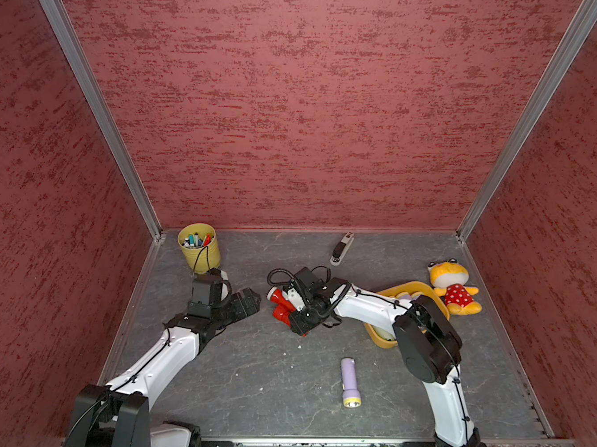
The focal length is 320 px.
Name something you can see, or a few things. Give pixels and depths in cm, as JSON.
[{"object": "purple flashlight front", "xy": [351, 397], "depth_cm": 81.8}, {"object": "black beige stapler", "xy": [341, 249], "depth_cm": 111.7}]
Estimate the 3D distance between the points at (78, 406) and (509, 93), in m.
1.174
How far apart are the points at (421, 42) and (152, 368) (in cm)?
90.9
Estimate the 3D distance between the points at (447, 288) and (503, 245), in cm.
24.1
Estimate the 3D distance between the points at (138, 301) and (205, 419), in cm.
46.3
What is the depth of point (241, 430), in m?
0.798
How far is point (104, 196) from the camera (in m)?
0.943
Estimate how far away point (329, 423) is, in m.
0.810
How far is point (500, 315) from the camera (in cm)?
106.3
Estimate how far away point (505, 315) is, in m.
1.033
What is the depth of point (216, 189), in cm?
111.2
